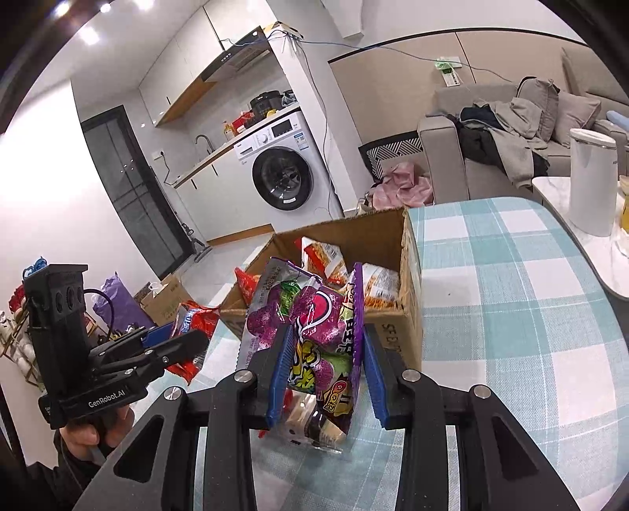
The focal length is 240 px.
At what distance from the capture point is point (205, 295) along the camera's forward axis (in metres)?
1.95

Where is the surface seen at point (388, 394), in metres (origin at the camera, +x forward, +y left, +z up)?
(0.071, -0.021, -0.040)

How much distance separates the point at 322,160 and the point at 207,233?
192.9cm

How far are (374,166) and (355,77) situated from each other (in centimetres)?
105.2

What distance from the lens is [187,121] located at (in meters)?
2.44

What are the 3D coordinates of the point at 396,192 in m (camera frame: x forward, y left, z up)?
(1.878, -0.596, 0.676)

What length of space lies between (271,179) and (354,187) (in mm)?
712

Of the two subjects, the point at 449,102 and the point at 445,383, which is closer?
the point at 445,383

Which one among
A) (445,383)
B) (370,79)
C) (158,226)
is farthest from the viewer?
(158,226)

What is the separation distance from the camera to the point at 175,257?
2.67 meters

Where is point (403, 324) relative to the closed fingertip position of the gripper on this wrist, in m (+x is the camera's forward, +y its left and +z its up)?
(0.034, -0.055, 0.000)

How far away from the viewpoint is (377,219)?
30.6cm

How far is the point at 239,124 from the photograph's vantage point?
2.15m

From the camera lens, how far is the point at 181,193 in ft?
8.49

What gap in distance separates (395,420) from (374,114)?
8.851ft

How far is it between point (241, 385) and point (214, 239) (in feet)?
10.63

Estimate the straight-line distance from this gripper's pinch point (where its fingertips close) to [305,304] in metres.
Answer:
0.02

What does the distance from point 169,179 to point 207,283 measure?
1.62 m

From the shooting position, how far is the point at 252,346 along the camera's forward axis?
13.8cm

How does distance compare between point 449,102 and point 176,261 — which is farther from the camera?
point 176,261

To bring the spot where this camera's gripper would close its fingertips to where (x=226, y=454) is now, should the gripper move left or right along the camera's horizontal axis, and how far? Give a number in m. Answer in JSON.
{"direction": "left", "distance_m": 0.026}

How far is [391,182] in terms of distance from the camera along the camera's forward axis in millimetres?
1958

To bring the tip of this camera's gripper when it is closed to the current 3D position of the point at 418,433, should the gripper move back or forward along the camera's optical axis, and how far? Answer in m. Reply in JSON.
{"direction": "back", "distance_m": 0.079}

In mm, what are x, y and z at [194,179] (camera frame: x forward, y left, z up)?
(2357, 1523, 1092)

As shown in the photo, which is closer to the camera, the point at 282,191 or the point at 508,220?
the point at 508,220

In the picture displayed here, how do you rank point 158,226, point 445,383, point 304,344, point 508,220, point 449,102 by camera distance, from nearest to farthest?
point 304,344
point 445,383
point 508,220
point 449,102
point 158,226

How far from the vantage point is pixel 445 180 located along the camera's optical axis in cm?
114.1
